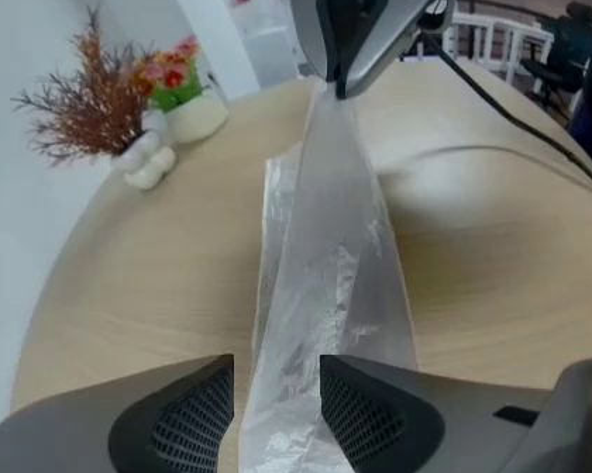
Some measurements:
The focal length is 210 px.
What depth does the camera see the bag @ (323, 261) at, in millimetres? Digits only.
164
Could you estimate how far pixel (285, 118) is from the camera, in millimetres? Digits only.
329
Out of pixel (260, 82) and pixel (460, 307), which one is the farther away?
pixel (260, 82)
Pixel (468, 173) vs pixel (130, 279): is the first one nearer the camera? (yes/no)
yes
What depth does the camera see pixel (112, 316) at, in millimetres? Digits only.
189
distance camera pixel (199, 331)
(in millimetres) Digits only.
155
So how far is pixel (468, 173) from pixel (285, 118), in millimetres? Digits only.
273
